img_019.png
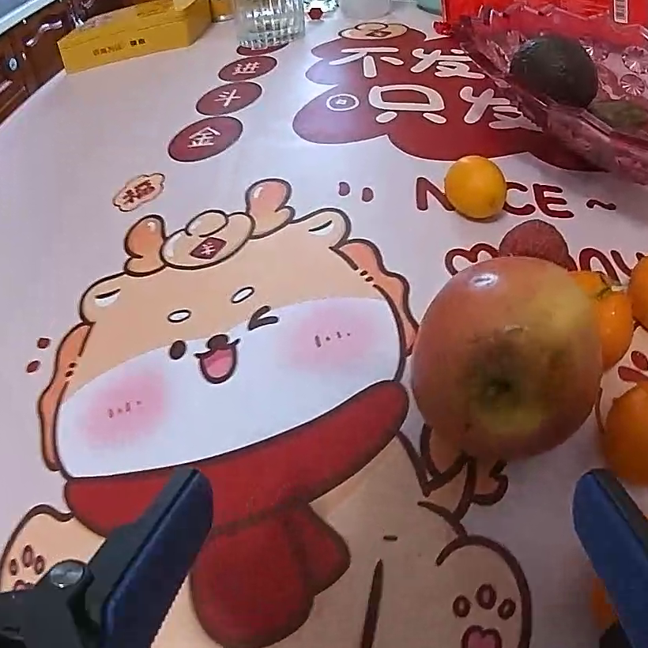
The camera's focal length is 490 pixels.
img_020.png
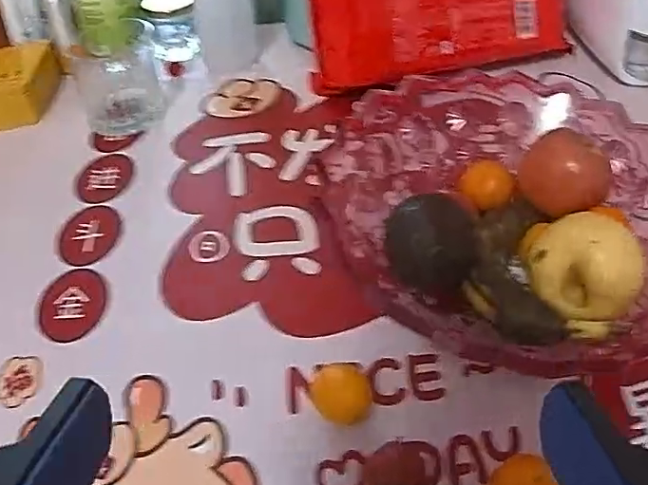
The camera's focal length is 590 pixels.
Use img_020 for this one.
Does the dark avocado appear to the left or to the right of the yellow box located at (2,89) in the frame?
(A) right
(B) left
A
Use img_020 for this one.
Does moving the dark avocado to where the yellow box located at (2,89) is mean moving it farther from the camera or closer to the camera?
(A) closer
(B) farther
B
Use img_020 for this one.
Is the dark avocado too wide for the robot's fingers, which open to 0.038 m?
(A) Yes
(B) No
A
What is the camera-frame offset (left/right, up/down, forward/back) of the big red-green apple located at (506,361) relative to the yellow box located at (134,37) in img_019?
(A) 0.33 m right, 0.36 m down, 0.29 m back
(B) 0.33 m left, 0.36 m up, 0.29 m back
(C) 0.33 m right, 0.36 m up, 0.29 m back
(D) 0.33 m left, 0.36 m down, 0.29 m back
A
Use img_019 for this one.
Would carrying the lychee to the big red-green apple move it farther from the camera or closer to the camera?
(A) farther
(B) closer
B
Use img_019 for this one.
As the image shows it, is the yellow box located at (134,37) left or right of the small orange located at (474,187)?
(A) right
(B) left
B
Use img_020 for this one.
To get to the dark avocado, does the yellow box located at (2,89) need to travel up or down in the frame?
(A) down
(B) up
A
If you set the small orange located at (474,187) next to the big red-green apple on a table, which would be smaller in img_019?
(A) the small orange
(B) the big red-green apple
A
